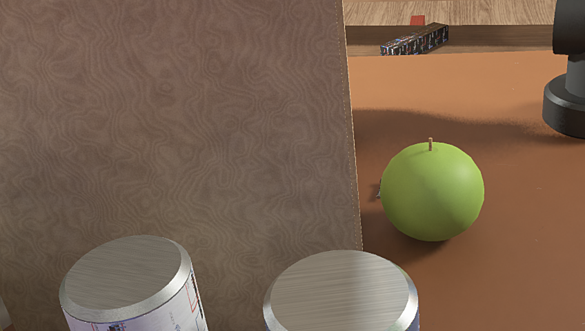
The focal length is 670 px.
Q1. Between the surface at (134,241) and the surface at (376,200), which is nearer the lens?
A1. The surface at (134,241)

Q2. How far back from the lens is the surface at (23,237)? A rough figure will do.
A2. Around 42 centimeters

Q3. Tell me which of the surface at (443,329) and the surface at (85,283) sits nearer to the lens.
A3. The surface at (85,283)

Q4. If I'm looking through this camera, how far away is the surface at (212,42)? A rough figure will do.
A4. Around 35 centimeters

Q5. Camera distance of the surface at (149,277)? A rough figure will do.
A5. Around 33 centimeters

